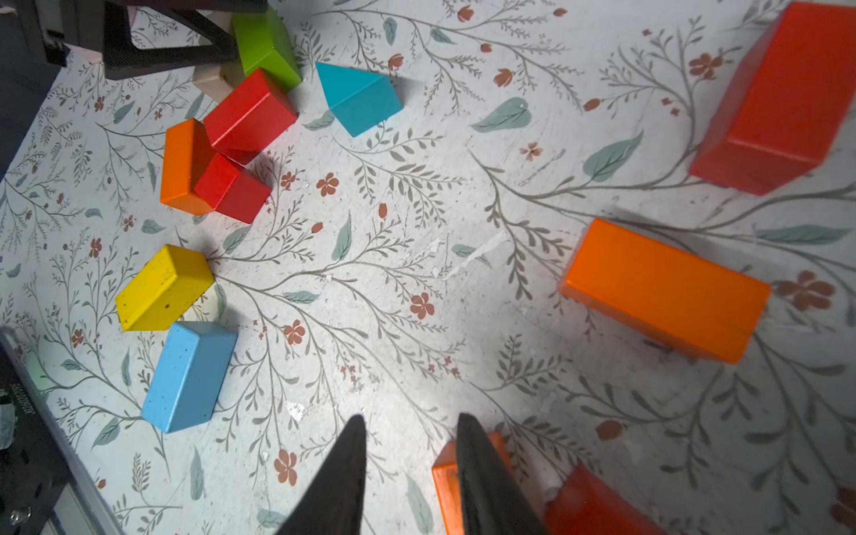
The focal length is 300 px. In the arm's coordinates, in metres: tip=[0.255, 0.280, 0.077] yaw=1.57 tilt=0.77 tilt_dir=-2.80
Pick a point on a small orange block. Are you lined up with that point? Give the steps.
Small orange block: pixel (442, 487)
Going straight down, the gripper lands at: (456, 399)
Offset right in the image ≈ -0.001 m
Offset up in the image ≈ -0.028 m
Image right, in the arm's axes = (cos(yaw), sin(yaw)) = (cos(1.57), sin(1.57)) = (0.001, 1.000)
Image up, in the arm's axes = (-sin(yaw), cos(yaw)) = (-1.000, 0.001)
Move = offset right × image right + offset up × image up = -0.001 × (0.001, 1.000) + (-0.028) × (-1.000, 0.001) = (0.028, -0.001) m
Target = tip + move = (0.255, 0.280) + (0.028, -0.001) = (0.283, 0.279) m
Length of the move = √(0.028² + (-0.001)²) = 0.028 m
Lined up (within 0.02 m)? 0.028 ≥ 0.02, so no
